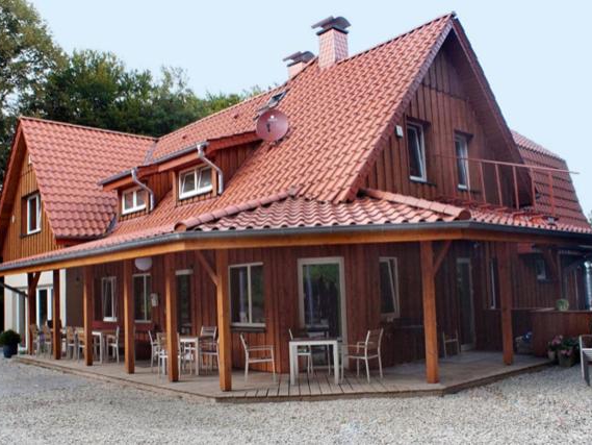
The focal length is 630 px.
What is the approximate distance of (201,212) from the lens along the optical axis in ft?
43.6

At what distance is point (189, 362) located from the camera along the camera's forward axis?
1241 centimetres

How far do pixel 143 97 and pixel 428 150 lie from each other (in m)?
23.3

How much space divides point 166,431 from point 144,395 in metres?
2.73

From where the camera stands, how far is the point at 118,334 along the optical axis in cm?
1383

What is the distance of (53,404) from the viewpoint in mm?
9323

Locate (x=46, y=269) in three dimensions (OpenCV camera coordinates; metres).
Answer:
(-5.48, 1.03, 13.79)

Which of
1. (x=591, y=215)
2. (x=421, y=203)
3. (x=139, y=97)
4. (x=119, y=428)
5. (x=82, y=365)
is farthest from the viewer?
(x=139, y=97)

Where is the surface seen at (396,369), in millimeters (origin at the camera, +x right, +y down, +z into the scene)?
(1733, 2521, 10943)

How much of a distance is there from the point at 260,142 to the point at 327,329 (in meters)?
5.08

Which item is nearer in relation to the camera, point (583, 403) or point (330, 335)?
point (583, 403)

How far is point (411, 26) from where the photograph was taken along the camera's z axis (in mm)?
13916

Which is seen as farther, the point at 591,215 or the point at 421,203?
the point at 591,215

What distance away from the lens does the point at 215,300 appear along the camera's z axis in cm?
1228

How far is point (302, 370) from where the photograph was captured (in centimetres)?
1097

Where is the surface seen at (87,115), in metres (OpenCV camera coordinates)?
(-10.11, -5.21, 30.56)

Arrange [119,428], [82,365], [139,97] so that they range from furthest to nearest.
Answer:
[139,97], [82,365], [119,428]

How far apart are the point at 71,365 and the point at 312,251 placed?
618cm

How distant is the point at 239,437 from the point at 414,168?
24.7 feet

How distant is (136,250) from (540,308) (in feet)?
28.6

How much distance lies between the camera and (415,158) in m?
12.9

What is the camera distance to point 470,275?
13.8 metres
